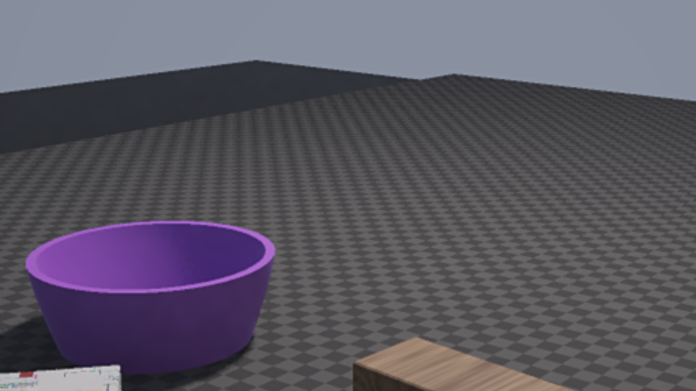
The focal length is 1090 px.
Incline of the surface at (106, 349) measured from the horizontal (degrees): 72°
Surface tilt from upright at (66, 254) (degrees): 11°
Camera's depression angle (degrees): 14°
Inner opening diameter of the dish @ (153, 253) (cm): 11.6cm
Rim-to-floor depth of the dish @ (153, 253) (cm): 4.3cm
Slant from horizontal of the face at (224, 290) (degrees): 80°
